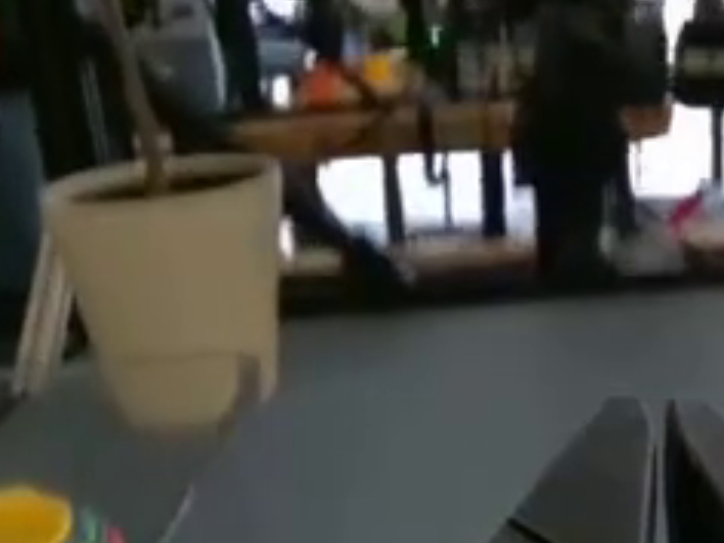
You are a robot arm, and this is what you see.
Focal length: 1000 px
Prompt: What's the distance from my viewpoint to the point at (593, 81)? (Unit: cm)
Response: 55.2 centimetres.

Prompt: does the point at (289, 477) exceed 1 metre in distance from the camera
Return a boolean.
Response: False

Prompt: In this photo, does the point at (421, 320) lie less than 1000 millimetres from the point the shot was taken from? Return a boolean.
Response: True

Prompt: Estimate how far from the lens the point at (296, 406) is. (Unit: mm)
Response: It's roughly 615 millimetres from the lens.

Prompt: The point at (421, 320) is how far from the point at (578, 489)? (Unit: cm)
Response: 64.8 centimetres

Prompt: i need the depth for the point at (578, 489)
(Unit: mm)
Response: 79 millimetres or so.

